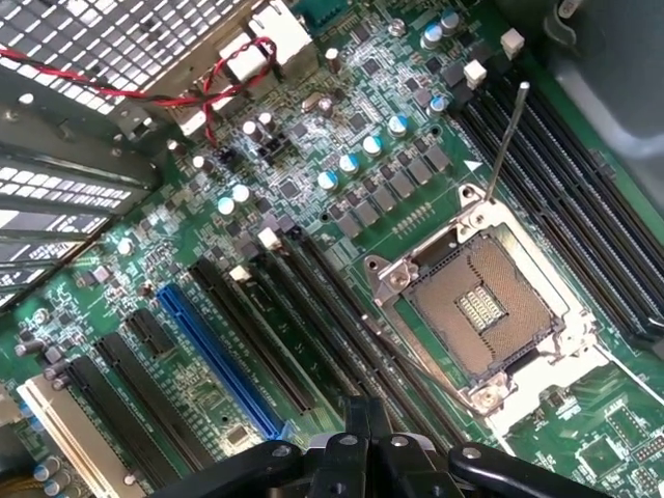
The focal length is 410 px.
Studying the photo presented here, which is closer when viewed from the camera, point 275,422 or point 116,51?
point 116,51

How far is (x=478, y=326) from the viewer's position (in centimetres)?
19.6

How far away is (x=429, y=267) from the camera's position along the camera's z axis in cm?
19.5

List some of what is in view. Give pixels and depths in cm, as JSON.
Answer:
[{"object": "empty CPU socket", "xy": [488, 311], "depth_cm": 19.6}]

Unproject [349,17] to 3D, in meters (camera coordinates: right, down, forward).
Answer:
(0.009, -0.114, 0.195)

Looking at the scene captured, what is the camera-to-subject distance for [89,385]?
200mm

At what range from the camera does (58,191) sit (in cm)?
15.1

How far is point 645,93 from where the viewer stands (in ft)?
0.513

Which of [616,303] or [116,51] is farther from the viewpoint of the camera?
[616,303]

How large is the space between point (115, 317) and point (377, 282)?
5.31 inches

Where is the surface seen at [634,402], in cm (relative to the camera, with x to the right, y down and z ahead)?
(14.4, 7.1, 19.2)

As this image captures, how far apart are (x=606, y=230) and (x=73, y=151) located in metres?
0.226

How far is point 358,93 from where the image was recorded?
0.644 feet

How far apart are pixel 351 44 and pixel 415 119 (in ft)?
0.158

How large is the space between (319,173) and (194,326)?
0.310 feet

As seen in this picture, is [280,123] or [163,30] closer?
[163,30]

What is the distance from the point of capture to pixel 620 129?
0.178m

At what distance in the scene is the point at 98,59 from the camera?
13.8cm
